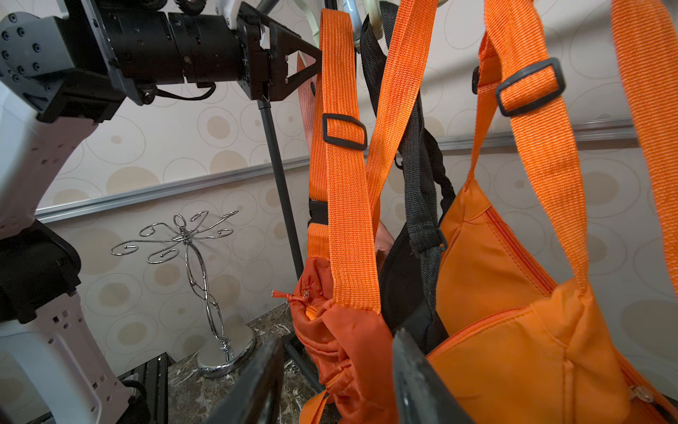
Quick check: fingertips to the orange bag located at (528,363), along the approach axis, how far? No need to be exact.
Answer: Approx. 4 centimetres
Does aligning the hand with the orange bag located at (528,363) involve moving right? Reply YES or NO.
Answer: YES
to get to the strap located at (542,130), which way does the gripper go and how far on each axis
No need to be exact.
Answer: Right: 12 centimetres / up: 7 centimetres / forward: 8 centimetres
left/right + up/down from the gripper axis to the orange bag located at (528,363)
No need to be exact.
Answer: Right: 13 centimetres / down: 8 centimetres
